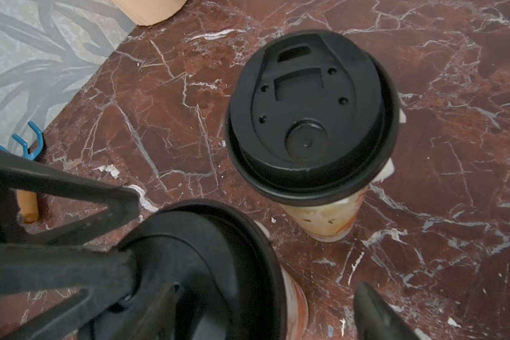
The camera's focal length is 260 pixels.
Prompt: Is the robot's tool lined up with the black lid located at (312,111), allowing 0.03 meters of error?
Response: No.

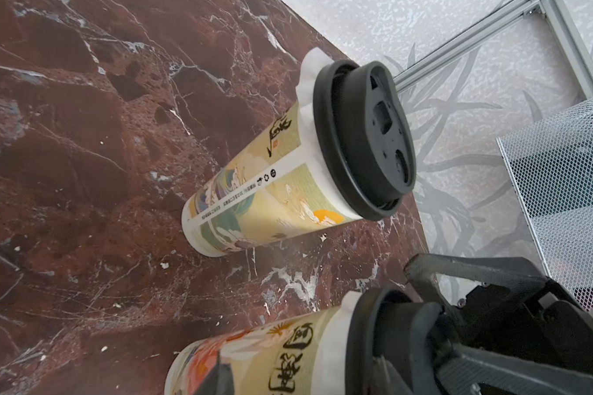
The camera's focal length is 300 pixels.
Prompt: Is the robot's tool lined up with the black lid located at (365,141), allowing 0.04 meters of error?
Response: No.

